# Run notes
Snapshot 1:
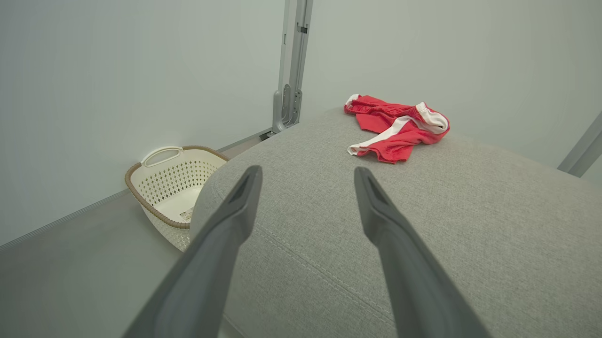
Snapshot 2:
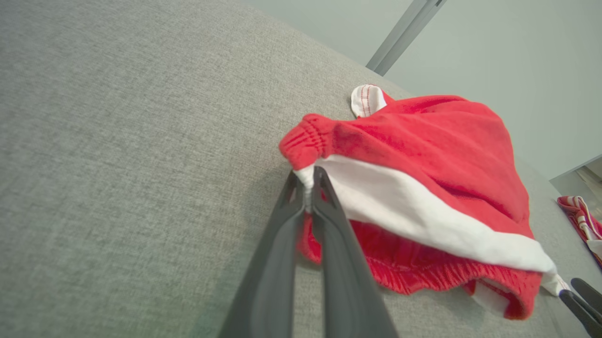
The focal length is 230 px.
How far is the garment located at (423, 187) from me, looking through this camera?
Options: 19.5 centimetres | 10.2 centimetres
10.2 centimetres
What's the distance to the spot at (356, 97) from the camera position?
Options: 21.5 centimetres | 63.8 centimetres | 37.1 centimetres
21.5 centimetres
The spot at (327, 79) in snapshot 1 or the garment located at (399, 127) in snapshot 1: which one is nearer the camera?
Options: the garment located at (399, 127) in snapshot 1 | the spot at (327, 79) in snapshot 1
the garment located at (399, 127) in snapshot 1
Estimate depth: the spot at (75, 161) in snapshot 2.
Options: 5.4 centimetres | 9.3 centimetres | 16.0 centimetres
9.3 centimetres
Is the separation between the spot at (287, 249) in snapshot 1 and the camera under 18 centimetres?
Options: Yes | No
No
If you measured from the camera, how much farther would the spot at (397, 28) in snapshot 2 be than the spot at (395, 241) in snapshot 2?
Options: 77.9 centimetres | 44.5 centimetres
44.5 centimetres
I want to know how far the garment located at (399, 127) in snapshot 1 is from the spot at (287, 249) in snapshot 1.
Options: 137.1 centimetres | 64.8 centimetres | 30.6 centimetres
30.6 centimetres
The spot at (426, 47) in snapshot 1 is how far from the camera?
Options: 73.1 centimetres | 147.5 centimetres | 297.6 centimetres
73.1 centimetres
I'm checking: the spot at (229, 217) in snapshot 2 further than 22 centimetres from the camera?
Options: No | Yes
No
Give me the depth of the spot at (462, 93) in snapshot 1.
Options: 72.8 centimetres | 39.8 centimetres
72.8 centimetres
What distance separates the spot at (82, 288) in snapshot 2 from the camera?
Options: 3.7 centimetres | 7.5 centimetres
7.5 centimetres
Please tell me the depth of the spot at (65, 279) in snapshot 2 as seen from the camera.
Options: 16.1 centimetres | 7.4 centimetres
7.4 centimetres
